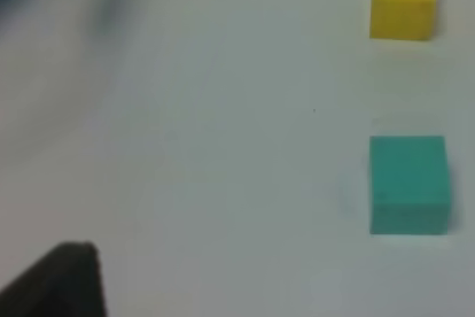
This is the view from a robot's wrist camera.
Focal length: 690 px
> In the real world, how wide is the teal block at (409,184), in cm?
4cm
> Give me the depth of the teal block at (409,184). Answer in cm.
36cm
